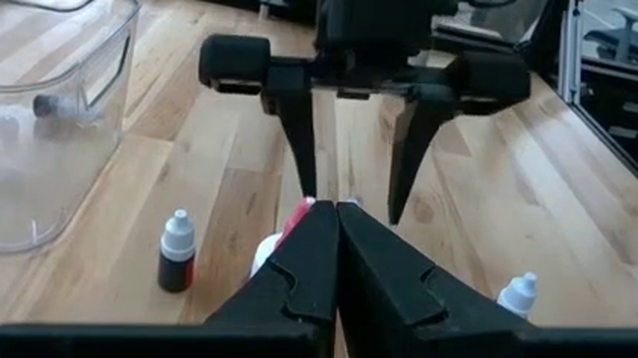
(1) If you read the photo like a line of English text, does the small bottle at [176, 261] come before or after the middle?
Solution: before
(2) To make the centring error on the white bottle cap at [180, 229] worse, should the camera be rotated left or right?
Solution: right
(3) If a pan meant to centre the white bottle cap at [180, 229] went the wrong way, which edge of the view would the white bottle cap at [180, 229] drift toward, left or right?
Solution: left
